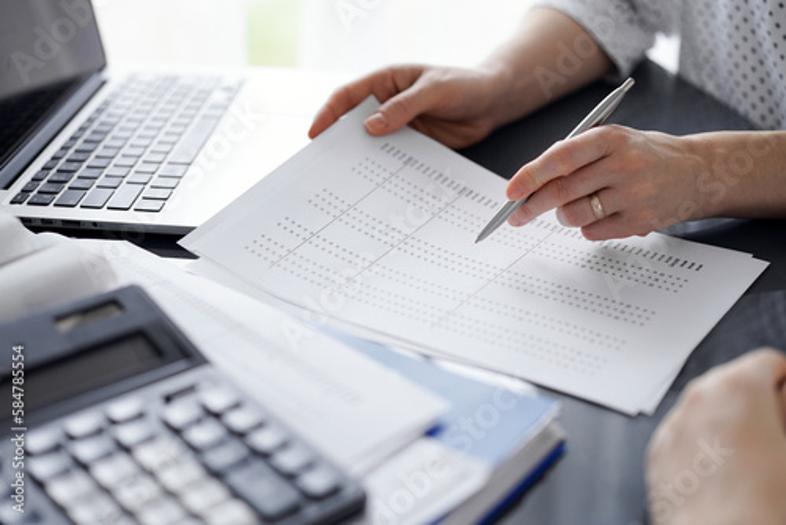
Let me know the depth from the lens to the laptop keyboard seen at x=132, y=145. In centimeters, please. 89.9 cm
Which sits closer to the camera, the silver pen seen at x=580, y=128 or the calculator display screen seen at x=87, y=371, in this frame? the calculator display screen
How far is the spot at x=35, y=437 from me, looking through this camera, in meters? 0.592 m
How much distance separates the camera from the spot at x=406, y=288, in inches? 29.4 in
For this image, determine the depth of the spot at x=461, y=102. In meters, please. 0.905 m
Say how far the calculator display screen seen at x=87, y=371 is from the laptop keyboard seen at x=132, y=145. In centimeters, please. 30.1 cm
